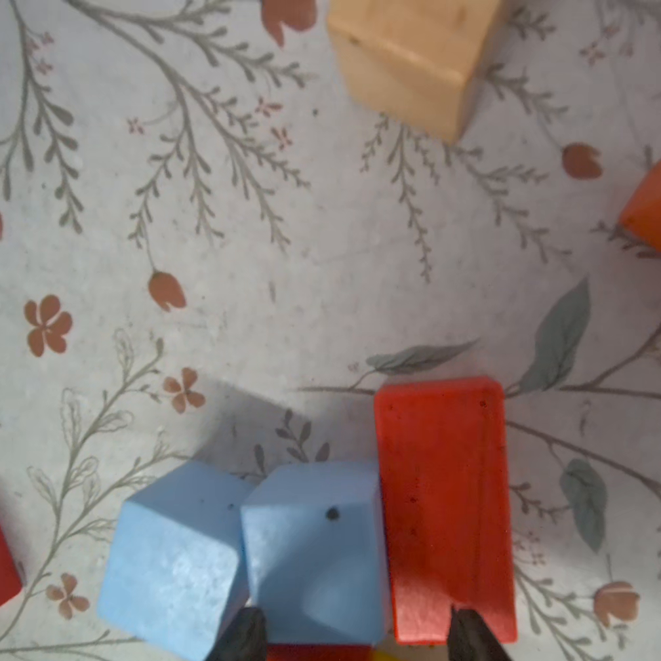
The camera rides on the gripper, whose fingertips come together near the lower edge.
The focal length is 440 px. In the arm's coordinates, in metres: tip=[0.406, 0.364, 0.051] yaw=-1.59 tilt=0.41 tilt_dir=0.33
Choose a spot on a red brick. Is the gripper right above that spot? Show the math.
Red brick: at (444, 511)
Going straight down, the gripper lands at: (360, 636)
Error right in the image ~ 0.019 m
Error up in the image ~ 0.022 m
Image right, in the arm's axes = (cos(yaw), sin(yaw)) = (cos(-1.59), sin(-1.59)) = (-0.019, -1.000)
Image up, in the arm's axes = (-sin(yaw), cos(yaw)) = (1.000, -0.019)
Move = error right * image right + error up * image up = 0.019 * (-0.019, -1.000) + 0.022 * (1.000, -0.019) = (0.022, -0.019) m
New position = tip + move = (0.406, 0.364) + (0.022, -0.019) = (0.428, 0.345) m
Distance to move = sqrt(0.022**2 + (-0.019)**2) = 0.029 m
Lined up (within 0.02 m)? 0.029 >= 0.02, so no
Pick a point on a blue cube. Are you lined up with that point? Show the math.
Blue cube: at (315, 545)
Going straight down, the gripper lands at: (360, 636)
Error right in the image ~ -0.009 m
Error up in the image ~ 0.018 m
Image right, in the arm's axes = (cos(yaw), sin(yaw)) = (cos(-1.59), sin(-1.59)) = (-0.019, -1.000)
Image up, in the arm's axes = (-sin(yaw), cos(yaw)) = (1.000, -0.019)
Move = error right * image right + error up * image up = -0.009 * (-0.019, -1.000) + 0.018 * (1.000, -0.019) = (0.018, 0.009) m
New position = tip + move = (0.406, 0.364) + (0.018, 0.009) = (0.424, 0.373) m
Distance to move = sqrt(0.018**2 + 0.009**2) = 0.02012 m
Lined up (within 0.02 m)? 0.02012 >= 0.02, so no
